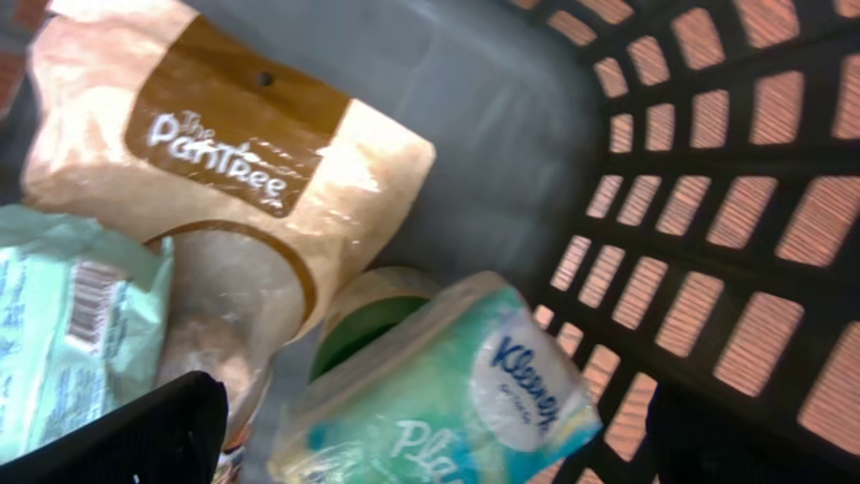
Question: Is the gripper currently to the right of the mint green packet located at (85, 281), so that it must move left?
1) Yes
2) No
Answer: 1

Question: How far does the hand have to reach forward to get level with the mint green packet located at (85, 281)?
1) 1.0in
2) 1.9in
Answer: 2

